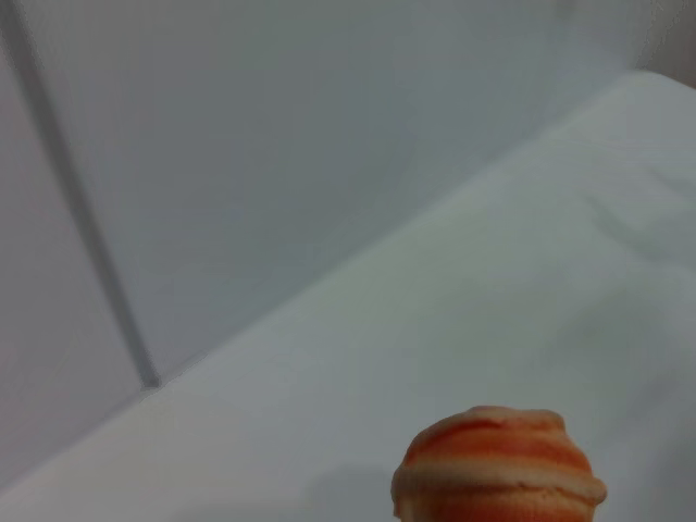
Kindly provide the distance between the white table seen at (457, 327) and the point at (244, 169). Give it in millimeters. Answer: I get 207mm.
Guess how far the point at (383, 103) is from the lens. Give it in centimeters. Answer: Estimated at 48.2cm.
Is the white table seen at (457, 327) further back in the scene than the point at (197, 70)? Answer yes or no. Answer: Yes
